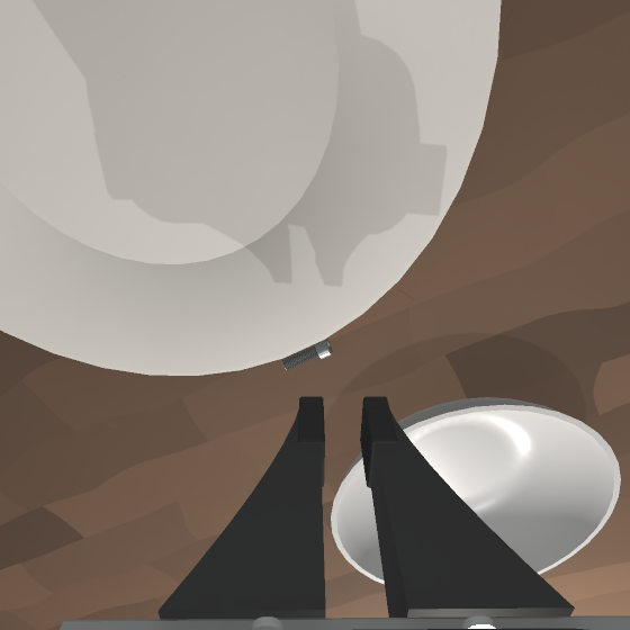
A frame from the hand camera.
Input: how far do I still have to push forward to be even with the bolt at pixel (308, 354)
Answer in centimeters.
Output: 6.9 cm
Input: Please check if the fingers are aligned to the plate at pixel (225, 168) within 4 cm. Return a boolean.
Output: false
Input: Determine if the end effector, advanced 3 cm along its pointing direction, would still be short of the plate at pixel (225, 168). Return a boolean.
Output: true
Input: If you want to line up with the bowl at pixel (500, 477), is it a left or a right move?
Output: right
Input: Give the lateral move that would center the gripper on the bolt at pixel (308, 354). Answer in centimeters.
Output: 1.1 cm left
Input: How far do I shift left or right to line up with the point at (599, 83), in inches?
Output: 3.9 in right
